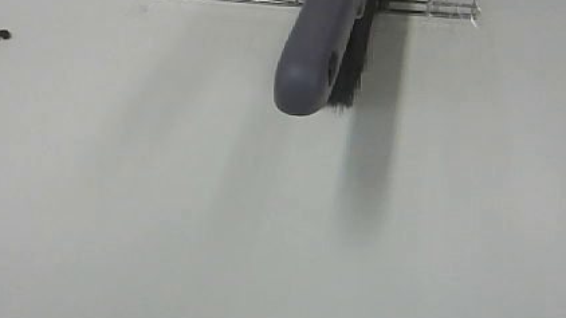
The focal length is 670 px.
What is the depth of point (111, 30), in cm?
54.9
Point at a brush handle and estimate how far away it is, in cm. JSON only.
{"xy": [315, 46], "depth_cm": 32.8}
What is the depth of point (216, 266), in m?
0.403
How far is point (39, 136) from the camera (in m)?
0.475
